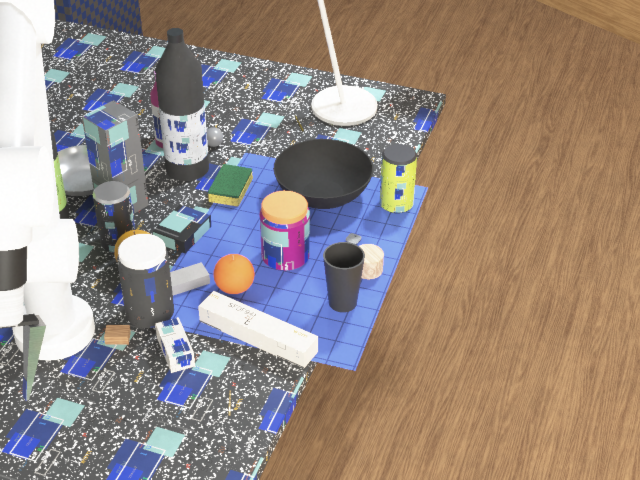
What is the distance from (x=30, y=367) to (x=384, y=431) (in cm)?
130.4

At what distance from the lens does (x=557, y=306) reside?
9.683 feet

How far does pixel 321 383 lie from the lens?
2.734 m

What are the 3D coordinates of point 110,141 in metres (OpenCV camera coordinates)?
(-0.377, -0.177, 1.966)

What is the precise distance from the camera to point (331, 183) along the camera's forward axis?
217.2cm

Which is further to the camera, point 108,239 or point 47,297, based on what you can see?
point 108,239

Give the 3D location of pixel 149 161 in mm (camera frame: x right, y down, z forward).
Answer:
(-348, -160, 2233)

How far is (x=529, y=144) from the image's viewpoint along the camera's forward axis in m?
3.532

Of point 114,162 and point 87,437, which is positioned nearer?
point 87,437

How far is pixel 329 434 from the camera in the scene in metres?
2.608

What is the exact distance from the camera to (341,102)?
7.769 feet

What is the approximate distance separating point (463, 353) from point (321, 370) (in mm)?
371

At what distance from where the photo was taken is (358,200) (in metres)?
2.137

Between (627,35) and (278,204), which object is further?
(627,35)

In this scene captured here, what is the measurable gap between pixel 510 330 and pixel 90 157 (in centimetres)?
131.7

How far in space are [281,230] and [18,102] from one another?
60.8 centimetres

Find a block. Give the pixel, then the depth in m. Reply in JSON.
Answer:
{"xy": [117, 334], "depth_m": 1.827}

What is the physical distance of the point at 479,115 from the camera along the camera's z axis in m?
3.660
